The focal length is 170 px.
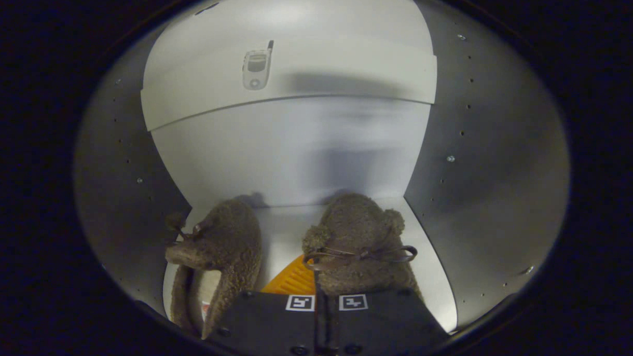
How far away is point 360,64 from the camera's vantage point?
0.117m

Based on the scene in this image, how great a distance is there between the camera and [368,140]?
0.169 metres

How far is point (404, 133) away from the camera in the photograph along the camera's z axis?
6.36 inches

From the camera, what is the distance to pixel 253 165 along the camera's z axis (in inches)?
7.19

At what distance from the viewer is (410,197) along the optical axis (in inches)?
8.10

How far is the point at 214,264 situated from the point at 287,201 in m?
0.139

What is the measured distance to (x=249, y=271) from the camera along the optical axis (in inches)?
4.41

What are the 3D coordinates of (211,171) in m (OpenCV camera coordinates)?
(-0.131, -0.010, 0.183)

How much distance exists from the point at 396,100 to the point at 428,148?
2.80 inches

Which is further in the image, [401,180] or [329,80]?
[401,180]

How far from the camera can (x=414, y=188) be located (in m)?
0.194

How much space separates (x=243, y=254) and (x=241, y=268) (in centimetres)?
1.6

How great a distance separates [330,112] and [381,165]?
9.2cm

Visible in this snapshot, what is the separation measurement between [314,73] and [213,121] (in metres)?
0.111

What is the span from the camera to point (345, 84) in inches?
5.15

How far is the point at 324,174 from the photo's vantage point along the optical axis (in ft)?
0.642

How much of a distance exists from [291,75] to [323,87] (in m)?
0.032

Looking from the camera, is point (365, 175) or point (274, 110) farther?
point (365, 175)

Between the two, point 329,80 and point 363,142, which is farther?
point 363,142

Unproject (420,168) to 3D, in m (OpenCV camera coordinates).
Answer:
(0.125, -0.014, 0.179)

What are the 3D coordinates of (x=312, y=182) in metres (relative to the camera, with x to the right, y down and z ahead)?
(-0.005, 0.006, 0.202)
